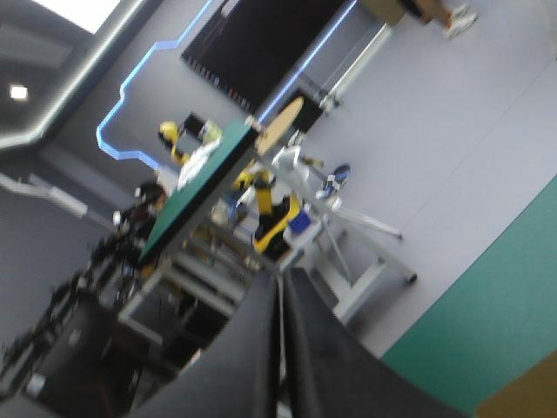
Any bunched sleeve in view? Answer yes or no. no
Can you measure point (367, 17) to point (54, 118) in m? Number only. 3.41
Point (121, 40) and point (375, 320): which of them is farther from the lens? point (121, 40)
Of point (357, 43) and the teal-green cover at (487, 296), which has the smaller depth? teal-green cover at (487, 296)
